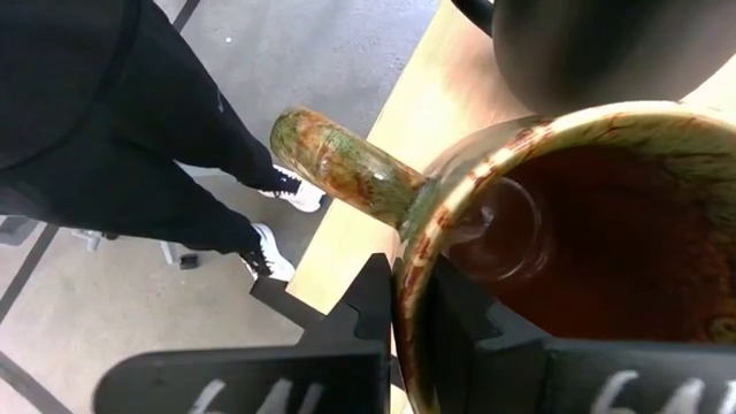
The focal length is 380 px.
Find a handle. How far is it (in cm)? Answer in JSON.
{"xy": [361, 176], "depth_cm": 10.3}
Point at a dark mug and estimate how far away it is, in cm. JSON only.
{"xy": [591, 52], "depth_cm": 14.1}
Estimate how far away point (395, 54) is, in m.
1.254
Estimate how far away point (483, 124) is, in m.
0.218
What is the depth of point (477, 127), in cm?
21.8
